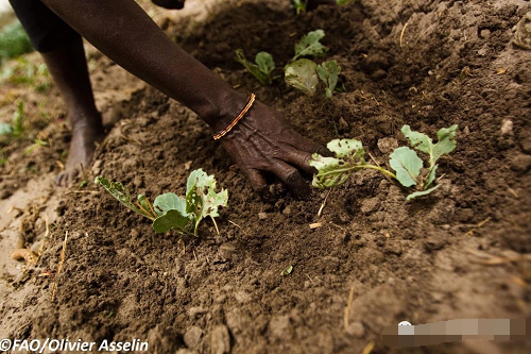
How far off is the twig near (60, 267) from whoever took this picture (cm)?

The twig near (60, 267) sits 56.6 centimeters from the camera.

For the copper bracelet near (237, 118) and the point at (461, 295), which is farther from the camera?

Between the copper bracelet near (237, 118) and the point at (461, 295), the object deeper in the scene is the copper bracelet near (237, 118).

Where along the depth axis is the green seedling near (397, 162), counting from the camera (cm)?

The camera is separated from the green seedling near (397, 162) by 52.0 centimeters.

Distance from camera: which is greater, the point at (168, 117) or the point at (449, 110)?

Of the two, the point at (168, 117) and the point at (449, 110), the farther is the point at (168, 117).

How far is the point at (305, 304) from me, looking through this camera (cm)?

The point at (305, 304) sits 48.4 centimeters from the camera.

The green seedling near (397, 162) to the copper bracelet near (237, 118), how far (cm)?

The 3D distance between the green seedling near (397, 162) and the copper bracelet near (237, 118) comes to 19.2 centimeters.

